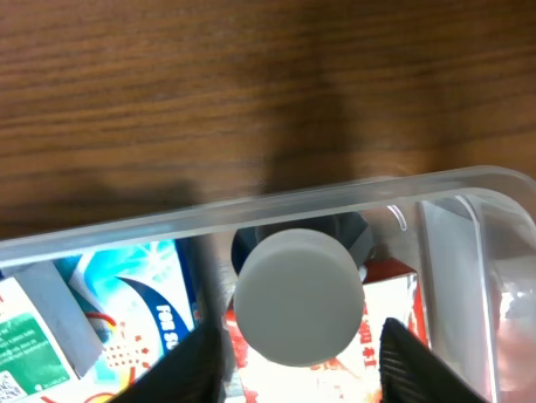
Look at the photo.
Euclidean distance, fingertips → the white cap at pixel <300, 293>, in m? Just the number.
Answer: 0.017
